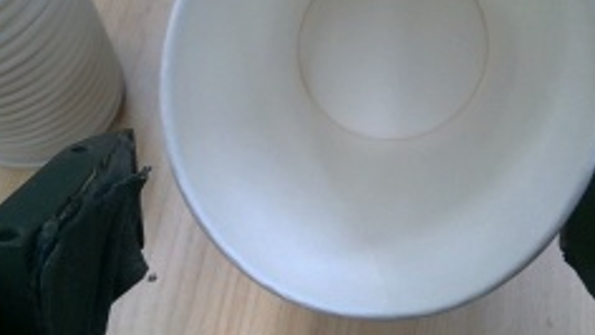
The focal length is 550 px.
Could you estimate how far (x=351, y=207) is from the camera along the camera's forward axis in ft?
0.322

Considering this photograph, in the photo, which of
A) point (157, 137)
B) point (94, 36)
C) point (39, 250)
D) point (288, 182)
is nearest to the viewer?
point (39, 250)

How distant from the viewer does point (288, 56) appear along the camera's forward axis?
0.105 meters

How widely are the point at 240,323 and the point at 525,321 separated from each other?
111 millimetres

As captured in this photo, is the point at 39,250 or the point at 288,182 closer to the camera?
the point at 39,250

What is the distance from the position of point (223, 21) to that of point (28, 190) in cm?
3.8

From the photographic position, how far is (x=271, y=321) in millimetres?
210

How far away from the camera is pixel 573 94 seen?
0.258ft

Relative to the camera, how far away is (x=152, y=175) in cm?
22.7

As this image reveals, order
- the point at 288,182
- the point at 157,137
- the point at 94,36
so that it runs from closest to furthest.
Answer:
the point at 288,182 → the point at 94,36 → the point at 157,137

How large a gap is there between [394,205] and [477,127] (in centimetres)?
2.2

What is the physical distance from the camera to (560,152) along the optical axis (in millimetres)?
81

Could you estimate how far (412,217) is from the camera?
95 millimetres

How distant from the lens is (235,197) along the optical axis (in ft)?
0.301

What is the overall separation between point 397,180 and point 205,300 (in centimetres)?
13.0

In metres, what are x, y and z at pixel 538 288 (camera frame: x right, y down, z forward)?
(0.097, 0.049, 0.221)

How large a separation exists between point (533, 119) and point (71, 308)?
7.5 cm

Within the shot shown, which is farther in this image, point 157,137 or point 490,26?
point 157,137

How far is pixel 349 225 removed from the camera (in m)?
0.095

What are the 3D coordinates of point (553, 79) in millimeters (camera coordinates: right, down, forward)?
(39, -14, 83)

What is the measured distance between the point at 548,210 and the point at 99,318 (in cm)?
6.9

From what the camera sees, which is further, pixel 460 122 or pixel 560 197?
pixel 460 122

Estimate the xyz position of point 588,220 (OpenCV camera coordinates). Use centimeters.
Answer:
(4.8, 0.9, 9.0)
